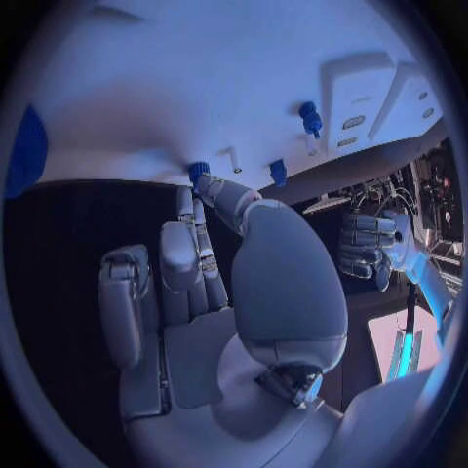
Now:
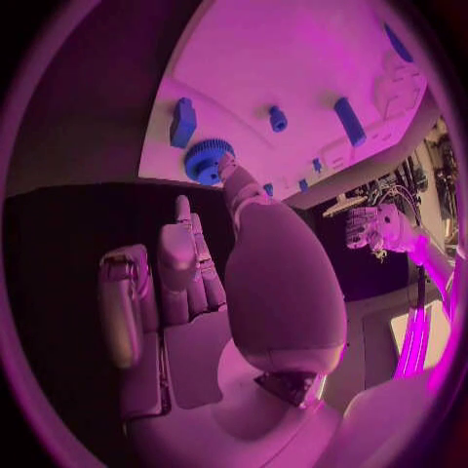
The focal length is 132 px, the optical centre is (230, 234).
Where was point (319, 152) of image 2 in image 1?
[317, 79]
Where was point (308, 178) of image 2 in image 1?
[288, 160]
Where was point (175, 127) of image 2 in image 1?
moved
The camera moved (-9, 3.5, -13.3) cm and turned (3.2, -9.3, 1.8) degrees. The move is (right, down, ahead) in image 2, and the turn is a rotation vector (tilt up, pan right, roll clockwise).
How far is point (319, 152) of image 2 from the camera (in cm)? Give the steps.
Same point in image 1: (317, 79)
Lens distortion: too large to triangulate
Depth by eye ≈ 17.6 cm
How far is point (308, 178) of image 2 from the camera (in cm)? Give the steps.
Same point in image 1: (288, 160)
Lens distortion: too large to triangulate
Depth by eye ≈ 28.2 cm
